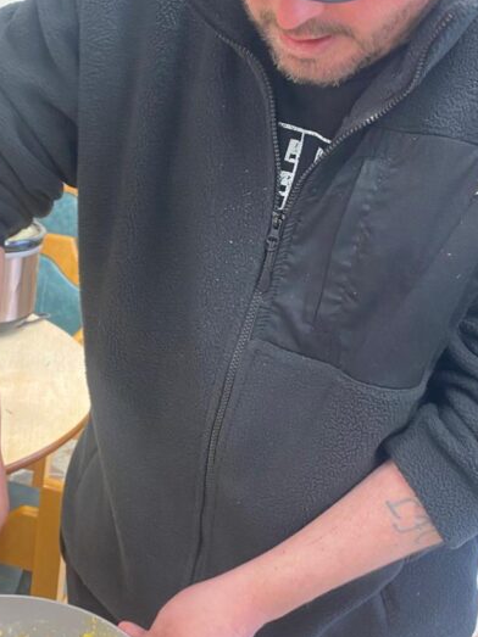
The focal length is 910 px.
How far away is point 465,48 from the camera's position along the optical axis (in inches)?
34.4

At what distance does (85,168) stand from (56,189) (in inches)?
3.5

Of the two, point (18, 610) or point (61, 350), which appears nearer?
point (18, 610)

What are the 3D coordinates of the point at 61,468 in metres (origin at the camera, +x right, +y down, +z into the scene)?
(-0.60, 0.51, 3.05)

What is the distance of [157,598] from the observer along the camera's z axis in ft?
3.44

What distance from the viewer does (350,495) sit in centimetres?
92

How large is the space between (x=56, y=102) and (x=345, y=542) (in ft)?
1.77

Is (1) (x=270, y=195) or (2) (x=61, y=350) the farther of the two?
(2) (x=61, y=350)

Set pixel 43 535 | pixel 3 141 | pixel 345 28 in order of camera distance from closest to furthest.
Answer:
pixel 345 28
pixel 3 141
pixel 43 535

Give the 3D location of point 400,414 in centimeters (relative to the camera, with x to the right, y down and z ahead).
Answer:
(16, 10, 93)

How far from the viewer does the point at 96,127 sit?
3.13ft

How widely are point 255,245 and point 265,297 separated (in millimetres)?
53

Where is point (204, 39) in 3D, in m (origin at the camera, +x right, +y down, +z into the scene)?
(-0.04, -0.28, 0.92)

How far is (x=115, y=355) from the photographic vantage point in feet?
3.26

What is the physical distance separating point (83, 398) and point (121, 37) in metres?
0.82

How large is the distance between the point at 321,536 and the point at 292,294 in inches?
9.3

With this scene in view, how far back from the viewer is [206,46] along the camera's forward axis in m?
0.92

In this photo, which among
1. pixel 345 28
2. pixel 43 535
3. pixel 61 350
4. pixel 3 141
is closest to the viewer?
pixel 345 28

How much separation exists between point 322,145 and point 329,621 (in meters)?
0.50

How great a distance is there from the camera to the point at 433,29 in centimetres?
82

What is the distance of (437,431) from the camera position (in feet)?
3.01

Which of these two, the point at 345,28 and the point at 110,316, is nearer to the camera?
the point at 345,28

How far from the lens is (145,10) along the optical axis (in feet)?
3.07
